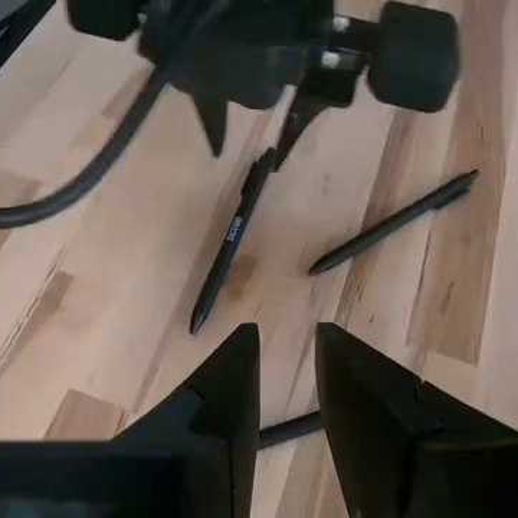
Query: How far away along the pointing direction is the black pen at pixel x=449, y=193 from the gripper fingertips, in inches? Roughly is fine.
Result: 9 inches
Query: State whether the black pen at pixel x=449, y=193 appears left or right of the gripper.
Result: Right
